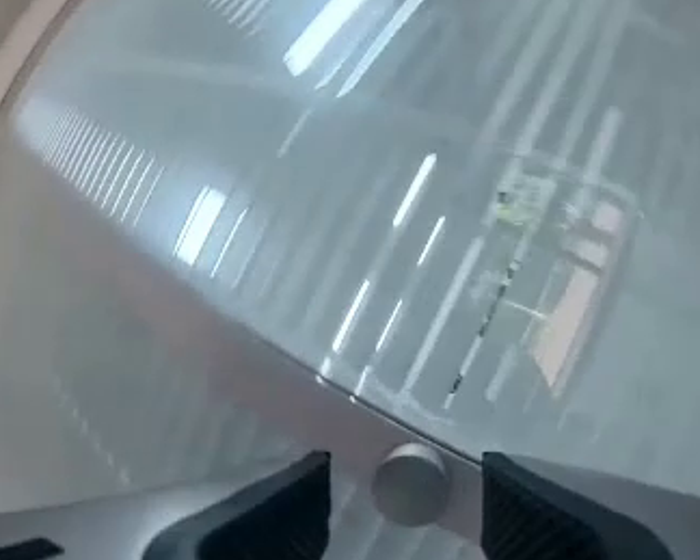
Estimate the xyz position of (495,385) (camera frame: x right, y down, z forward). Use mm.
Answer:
(66, 48, 135)

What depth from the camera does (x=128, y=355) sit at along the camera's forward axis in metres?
0.236

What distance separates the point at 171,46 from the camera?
31.0 cm

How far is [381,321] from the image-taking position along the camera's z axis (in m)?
0.162

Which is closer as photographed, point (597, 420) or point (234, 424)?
point (597, 420)

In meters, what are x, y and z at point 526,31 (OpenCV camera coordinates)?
(0.110, -0.167, 0.168)

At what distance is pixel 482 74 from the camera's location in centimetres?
17.2

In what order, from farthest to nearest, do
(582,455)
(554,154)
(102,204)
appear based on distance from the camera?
(102,204) → (554,154) → (582,455)

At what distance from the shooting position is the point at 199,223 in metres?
0.221

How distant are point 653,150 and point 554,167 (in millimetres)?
63

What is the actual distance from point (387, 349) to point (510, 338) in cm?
6.0

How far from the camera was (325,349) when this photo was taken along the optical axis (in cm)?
16.6

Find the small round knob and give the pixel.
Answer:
(409,487)

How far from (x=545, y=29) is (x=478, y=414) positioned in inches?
9.51

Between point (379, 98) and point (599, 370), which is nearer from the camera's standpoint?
point (599, 370)

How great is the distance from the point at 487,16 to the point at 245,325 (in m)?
0.253

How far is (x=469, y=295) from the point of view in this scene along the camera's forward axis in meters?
0.150

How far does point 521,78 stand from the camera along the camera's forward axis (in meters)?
0.163
